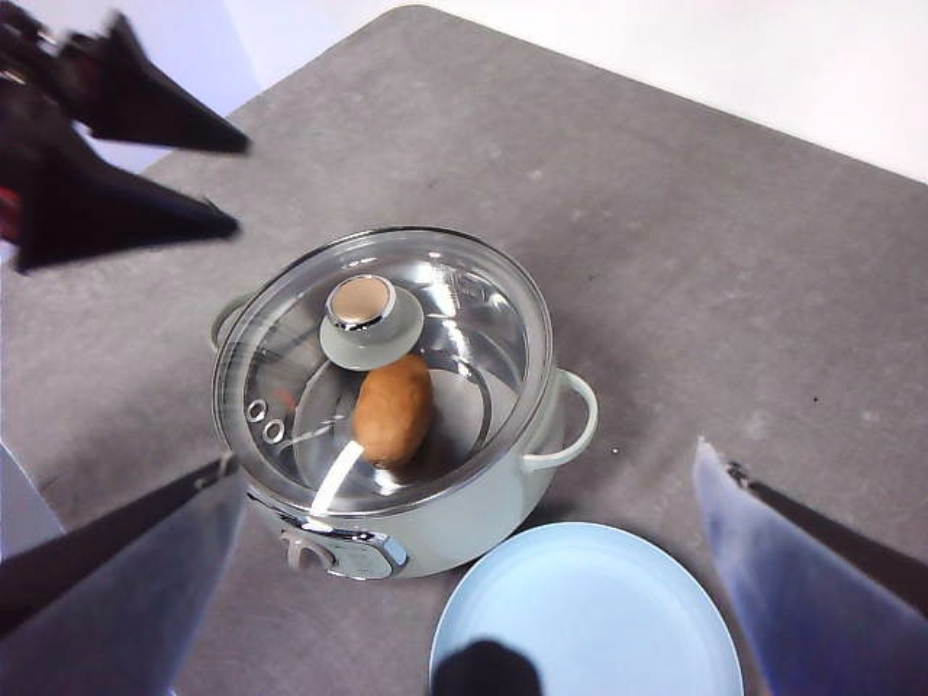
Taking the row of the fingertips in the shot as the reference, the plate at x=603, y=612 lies below it.
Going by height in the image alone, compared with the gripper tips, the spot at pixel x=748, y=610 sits lower.
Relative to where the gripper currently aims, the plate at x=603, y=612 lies 9.1 cm right and 27.1 cm down.
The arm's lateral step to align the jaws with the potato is 5.8 cm left.
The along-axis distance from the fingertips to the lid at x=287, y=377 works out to 35.9 cm.
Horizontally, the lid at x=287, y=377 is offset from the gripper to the left.
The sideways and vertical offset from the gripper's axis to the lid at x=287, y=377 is 14.8 cm left and 13.9 cm down.
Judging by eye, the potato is 46.1 cm from the camera.
